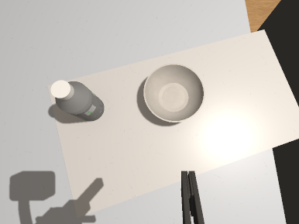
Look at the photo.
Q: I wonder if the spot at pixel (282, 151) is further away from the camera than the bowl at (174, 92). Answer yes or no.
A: Yes.
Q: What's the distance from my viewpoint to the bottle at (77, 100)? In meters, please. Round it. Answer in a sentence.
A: The depth of the bottle at (77, 100) is 0.35 meters.
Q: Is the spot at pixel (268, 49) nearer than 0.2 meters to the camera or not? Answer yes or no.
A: No.
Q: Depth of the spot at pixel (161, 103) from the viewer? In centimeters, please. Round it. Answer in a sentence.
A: The spot at pixel (161, 103) sits 45 centimeters from the camera.
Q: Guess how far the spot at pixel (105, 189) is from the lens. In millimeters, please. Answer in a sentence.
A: From the viewpoint of this photo, the spot at pixel (105, 189) is 418 millimeters away.
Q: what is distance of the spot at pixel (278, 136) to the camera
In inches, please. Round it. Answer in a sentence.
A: The z-distance from the camera to the spot at pixel (278, 136) is 16 inches.
